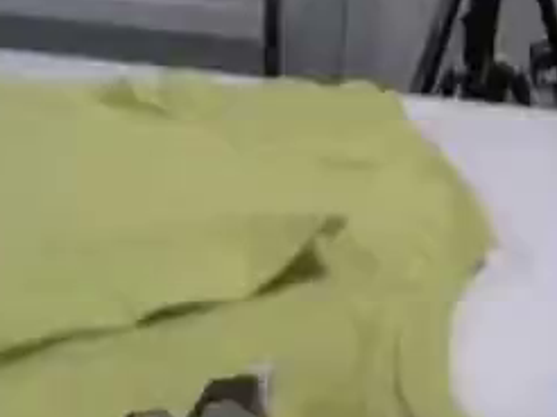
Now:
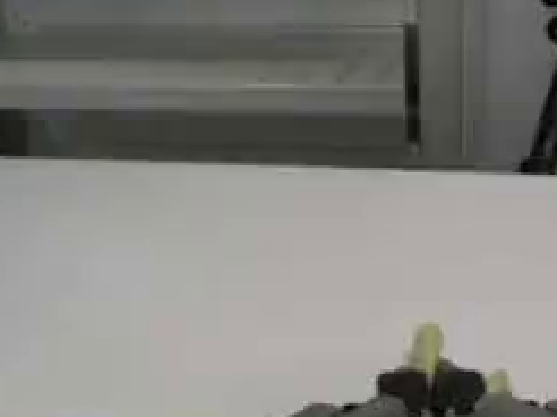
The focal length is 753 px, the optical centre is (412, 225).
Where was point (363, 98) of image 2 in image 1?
[222, 18]
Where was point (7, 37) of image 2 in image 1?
out of view
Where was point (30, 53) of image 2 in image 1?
out of view
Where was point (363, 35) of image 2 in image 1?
out of view
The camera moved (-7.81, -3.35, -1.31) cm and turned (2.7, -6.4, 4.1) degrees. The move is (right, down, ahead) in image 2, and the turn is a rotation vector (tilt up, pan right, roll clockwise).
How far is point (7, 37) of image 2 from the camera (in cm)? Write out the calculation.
Match in image 1: out of view, so can't triangulate
Estimated depth: about 142.9 cm
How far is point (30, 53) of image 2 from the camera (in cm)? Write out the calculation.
Match in image 1: out of view, so can't triangulate
Estimated depth: about 129.6 cm
